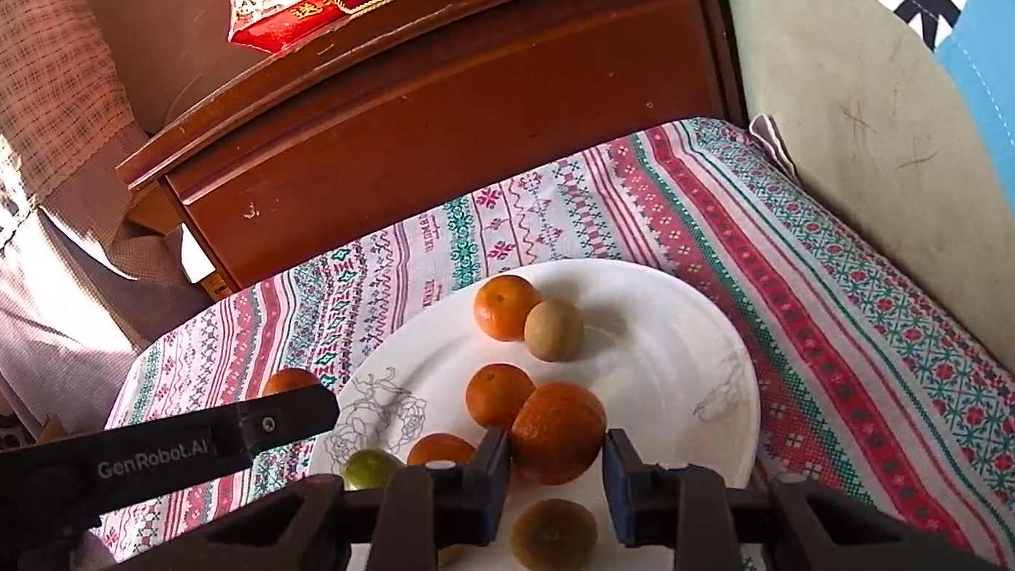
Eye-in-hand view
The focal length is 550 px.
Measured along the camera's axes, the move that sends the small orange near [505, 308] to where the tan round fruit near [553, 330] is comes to 0.9 inches right, 0.4 inches down and 0.7 inches back.
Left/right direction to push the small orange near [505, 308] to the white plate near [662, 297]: right.
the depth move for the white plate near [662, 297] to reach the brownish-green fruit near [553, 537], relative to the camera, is closer
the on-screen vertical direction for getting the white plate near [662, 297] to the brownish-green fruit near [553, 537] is down
